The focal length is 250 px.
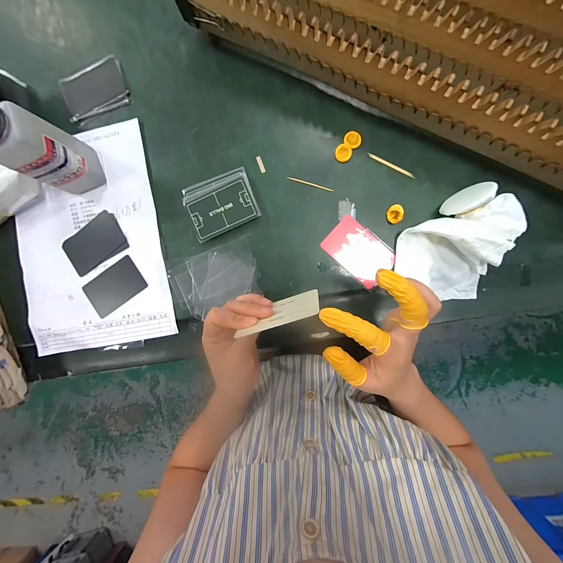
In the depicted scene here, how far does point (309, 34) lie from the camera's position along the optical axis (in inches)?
9.69

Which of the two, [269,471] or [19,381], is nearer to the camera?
[269,471]

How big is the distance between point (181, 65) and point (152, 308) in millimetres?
330

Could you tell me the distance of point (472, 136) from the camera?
0.263 m

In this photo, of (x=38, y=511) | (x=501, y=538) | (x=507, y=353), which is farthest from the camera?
(x=38, y=511)

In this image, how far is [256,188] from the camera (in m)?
0.322

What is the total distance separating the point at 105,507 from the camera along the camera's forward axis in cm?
119.0

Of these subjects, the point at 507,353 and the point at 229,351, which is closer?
the point at 229,351

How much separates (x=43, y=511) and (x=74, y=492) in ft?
0.534

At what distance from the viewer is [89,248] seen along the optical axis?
345 millimetres

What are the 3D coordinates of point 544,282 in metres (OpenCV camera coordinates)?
(0.329, 0.002, 0.308)

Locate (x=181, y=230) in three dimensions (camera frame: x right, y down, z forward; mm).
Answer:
(-135, -69, 330)

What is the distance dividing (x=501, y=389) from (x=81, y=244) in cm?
146.1

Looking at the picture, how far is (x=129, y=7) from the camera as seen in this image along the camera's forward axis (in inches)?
12.89

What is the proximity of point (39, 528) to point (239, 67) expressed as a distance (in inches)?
80.18

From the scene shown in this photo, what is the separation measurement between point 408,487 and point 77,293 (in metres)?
0.447

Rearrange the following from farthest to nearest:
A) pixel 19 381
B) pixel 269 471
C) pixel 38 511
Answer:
pixel 38 511 > pixel 19 381 > pixel 269 471

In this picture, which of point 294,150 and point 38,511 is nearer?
point 294,150

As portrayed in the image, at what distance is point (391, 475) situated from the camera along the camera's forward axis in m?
0.215

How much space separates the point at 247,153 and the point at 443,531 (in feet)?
1.353

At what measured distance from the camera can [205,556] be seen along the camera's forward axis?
0.656ft

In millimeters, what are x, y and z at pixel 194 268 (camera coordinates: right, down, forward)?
(-118, -17, 332)

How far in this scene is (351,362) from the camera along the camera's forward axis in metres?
0.216
